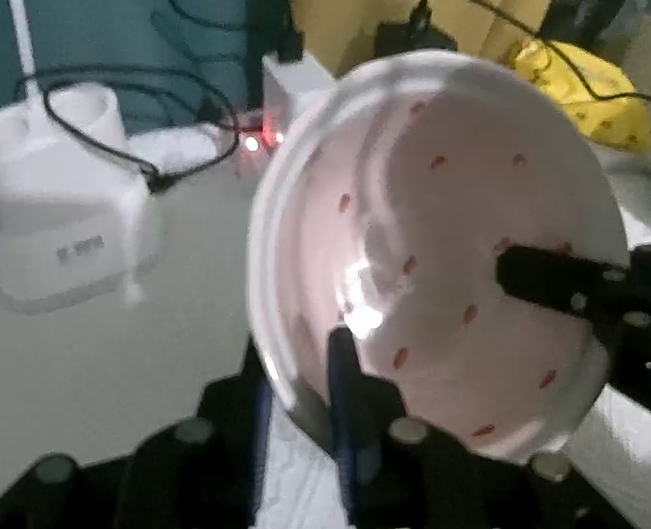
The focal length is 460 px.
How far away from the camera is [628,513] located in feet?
0.554

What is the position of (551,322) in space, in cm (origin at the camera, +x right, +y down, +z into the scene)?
(8.0, 2.2, 15.0)

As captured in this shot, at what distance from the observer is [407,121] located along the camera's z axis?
0.138 metres

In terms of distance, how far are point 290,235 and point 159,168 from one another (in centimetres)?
18.2

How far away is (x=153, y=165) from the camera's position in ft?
0.822

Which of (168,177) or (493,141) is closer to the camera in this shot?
(493,141)

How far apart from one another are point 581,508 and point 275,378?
0.069m

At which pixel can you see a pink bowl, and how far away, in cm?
[452,223], 16.3 cm

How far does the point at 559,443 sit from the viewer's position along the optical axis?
0.130 m

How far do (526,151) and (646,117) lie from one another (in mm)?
261

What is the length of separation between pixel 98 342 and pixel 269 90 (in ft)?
0.514

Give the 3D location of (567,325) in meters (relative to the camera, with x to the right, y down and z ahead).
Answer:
(0.085, 0.023, 0.147)

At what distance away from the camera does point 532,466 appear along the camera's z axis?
71 millimetres

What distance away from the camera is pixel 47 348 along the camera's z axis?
0.645 ft

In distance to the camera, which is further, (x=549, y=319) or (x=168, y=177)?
(x=168, y=177)

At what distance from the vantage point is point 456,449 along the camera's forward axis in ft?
0.245

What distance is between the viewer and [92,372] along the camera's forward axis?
194 millimetres

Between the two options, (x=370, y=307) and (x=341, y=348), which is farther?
(x=370, y=307)
